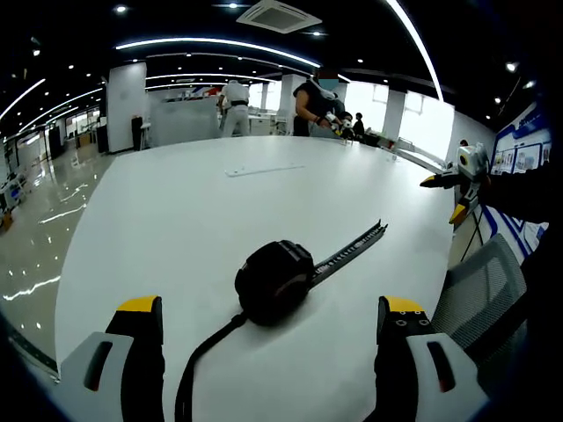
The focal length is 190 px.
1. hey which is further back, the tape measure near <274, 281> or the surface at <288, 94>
surface at <288, 94>
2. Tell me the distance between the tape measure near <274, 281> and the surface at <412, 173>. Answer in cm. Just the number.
131.6
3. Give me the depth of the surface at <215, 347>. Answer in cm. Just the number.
15.8
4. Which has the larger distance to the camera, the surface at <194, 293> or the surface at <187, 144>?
surface at <187, 144>
